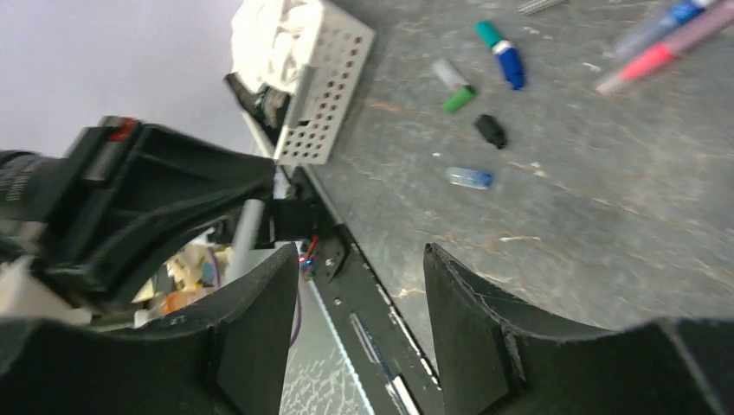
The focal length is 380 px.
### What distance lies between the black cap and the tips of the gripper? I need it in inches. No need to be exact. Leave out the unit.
8

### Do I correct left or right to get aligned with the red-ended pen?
right

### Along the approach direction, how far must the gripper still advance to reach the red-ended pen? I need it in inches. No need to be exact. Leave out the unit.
5

